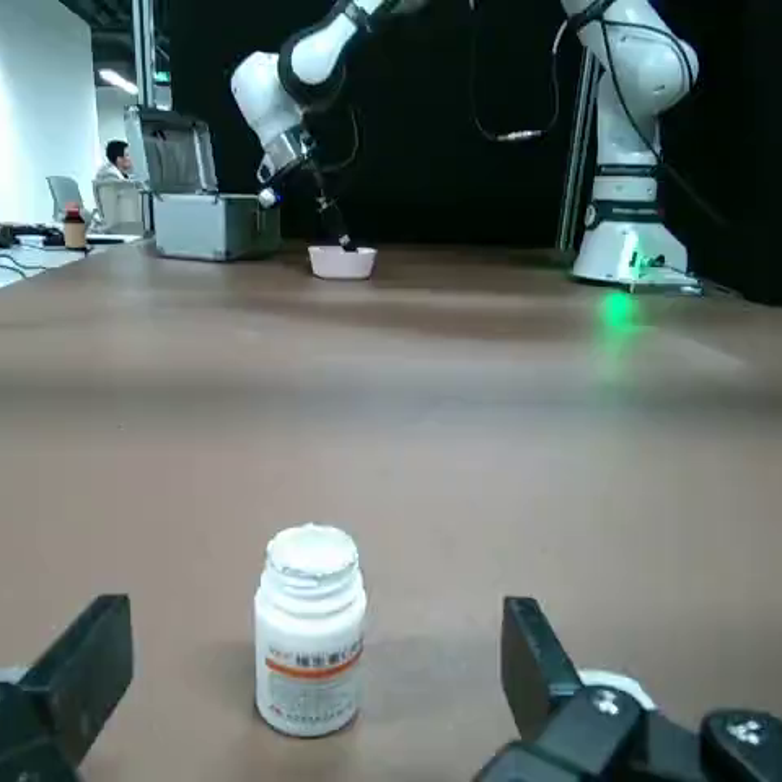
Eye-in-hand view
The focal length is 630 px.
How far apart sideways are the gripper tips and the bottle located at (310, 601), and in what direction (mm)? Looks like 5 millimeters left.
